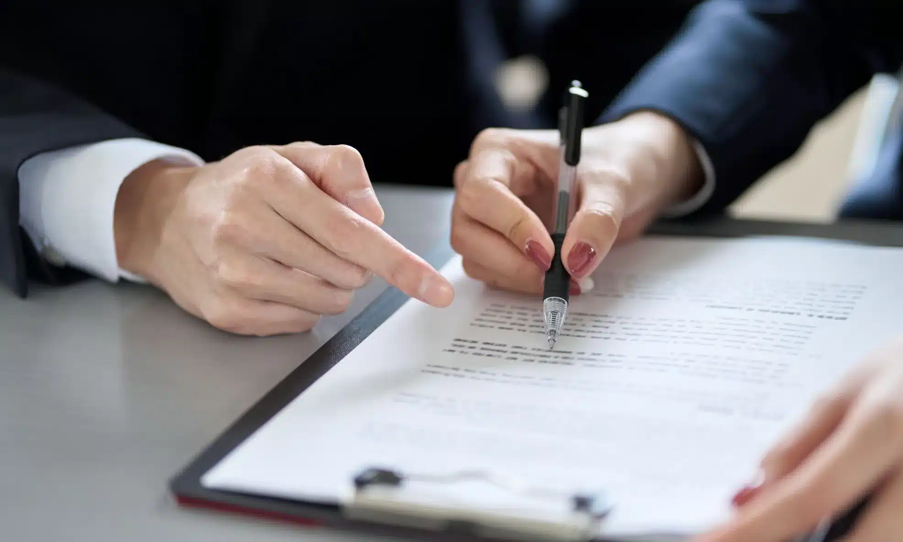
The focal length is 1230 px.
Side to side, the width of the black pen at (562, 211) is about 9 millimetres.
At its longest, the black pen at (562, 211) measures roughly 130 millimetres.
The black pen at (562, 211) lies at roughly 595 millimetres from the camera.
